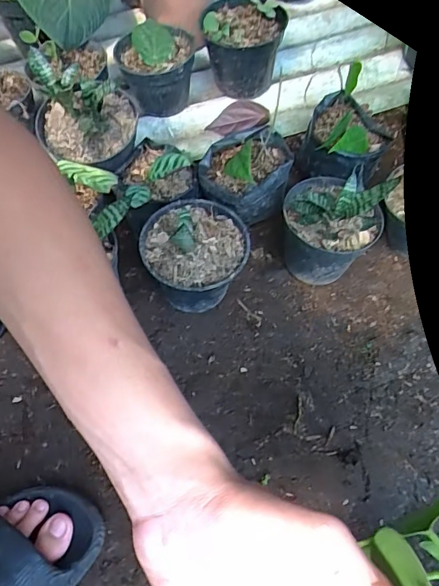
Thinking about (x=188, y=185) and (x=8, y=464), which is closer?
(x=8, y=464)

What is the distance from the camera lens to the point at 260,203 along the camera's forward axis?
576mm

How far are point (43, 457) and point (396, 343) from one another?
43.9 cm

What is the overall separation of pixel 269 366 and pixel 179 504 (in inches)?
13.79

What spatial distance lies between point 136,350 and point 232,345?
0.347m

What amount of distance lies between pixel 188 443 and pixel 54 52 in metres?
0.682

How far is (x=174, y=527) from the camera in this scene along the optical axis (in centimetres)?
20.1

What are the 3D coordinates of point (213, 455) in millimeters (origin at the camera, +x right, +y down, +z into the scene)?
(-3, 77, 211)

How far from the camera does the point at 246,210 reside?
58.8cm

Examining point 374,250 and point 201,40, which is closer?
point 374,250

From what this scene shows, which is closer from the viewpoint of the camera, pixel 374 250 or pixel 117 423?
pixel 117 423

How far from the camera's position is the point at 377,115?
0.738 m

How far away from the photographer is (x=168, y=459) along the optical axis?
0.209 m

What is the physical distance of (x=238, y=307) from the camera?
1.916ft

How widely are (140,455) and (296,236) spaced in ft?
1.198

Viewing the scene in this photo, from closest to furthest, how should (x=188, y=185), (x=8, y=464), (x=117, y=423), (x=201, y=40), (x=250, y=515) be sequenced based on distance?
(x=250, y=515), (x=117, y=423), (x=8, y=464), (x=188, y=185), (x=201, y=40)

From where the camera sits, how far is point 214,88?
2.393ft

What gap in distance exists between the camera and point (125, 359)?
0.215m

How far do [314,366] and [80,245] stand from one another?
38.3 centimetres

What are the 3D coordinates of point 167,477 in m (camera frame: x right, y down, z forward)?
(-0.024, 0.086, 0.207)

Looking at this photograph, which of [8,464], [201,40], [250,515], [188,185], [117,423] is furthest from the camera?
[201,40]

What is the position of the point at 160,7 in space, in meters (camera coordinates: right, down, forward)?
(-0.096, -0.465, 0.720)

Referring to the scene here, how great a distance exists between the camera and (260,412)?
0.514 meters
